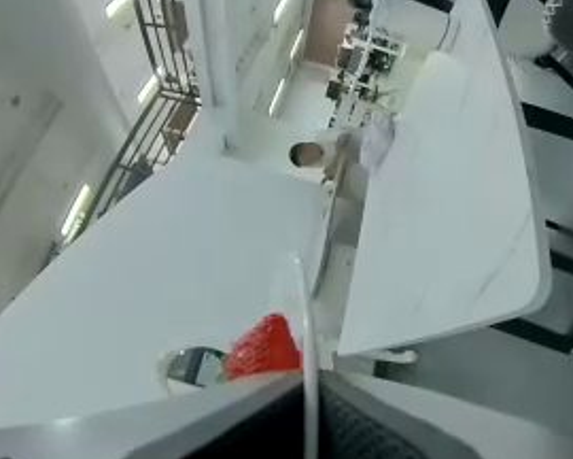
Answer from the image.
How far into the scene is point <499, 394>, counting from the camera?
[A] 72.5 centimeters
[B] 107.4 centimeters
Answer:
[B] 107.4 centimeters
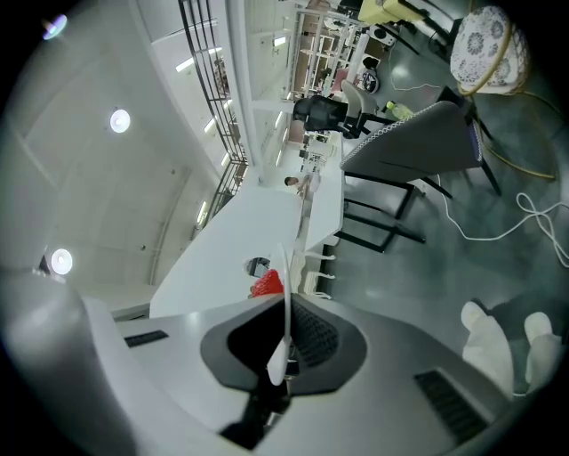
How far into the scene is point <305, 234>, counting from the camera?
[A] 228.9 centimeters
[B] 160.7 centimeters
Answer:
[A] 228.9 centimeters
